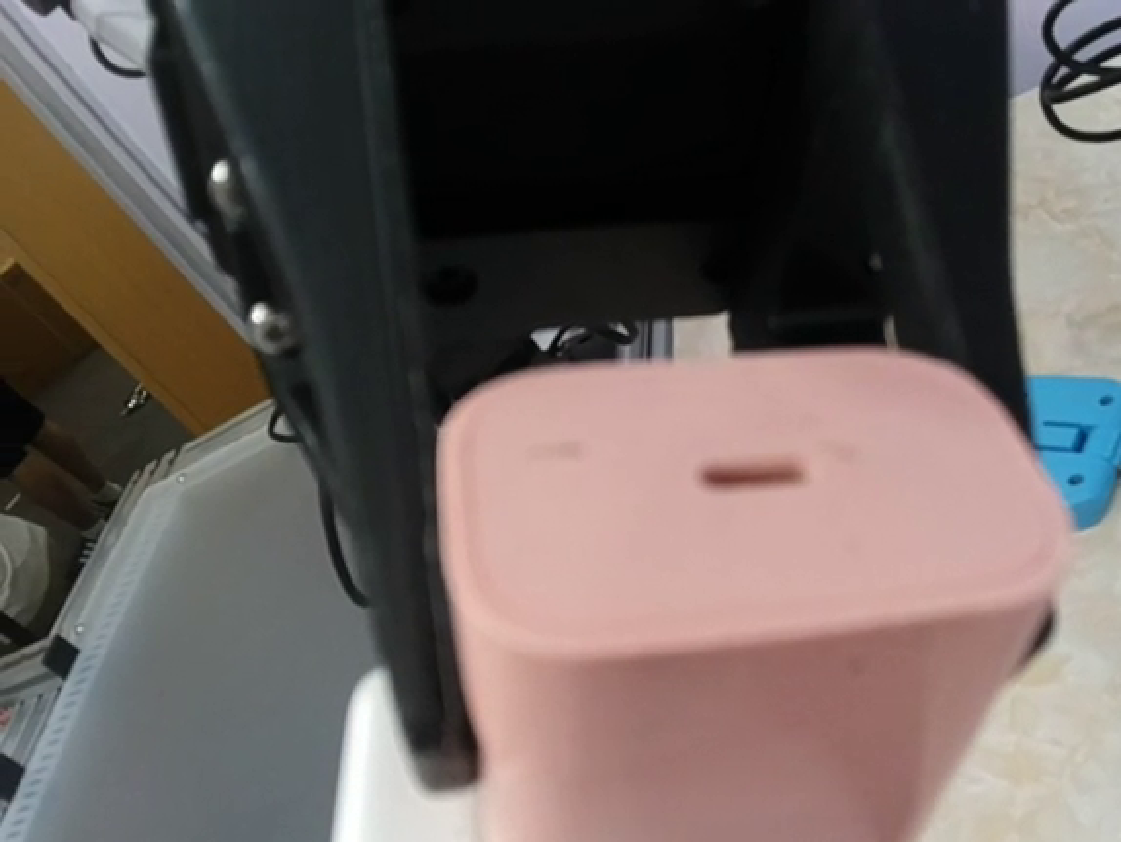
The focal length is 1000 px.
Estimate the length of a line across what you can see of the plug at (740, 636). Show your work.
Real size ≈ 3.7 cm
Endpoints: (458, 656), (1043, 615)
Size in the image = √((1043 − 458)² + (656 − 615)²) = 586 px
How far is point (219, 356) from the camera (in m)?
1.655
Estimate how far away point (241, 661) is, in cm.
60.4
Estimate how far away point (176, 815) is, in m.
0.529
